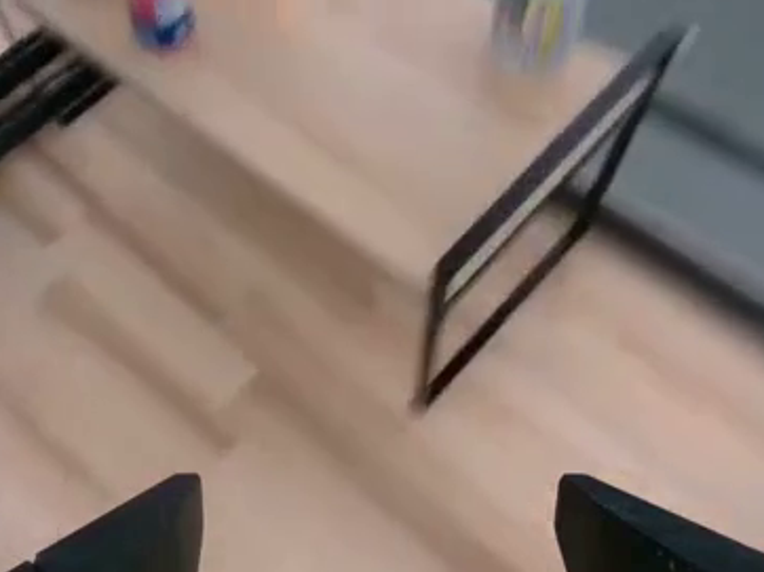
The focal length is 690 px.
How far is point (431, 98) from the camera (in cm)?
39.9
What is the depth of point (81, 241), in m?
0.550
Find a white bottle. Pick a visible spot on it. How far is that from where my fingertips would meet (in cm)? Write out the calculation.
Where the fingertips would meet: at (389, 499), depth ≈ 10.9 cm
White bottle: at (545, 39), depth ≈ 38.0 cm
Forward = object depth − fingertip depth = 38.0 − 10.9 = 27.1 cm
Right of the fingertips ≈ 11.4 cm
Down from the fingertips ≈ -20.9 cm
Straight-line distance = √(forward² + right² + down²) = √(27.1² + 11.4² + (-20.9)²) = 36.1 cm
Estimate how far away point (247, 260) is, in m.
0.536
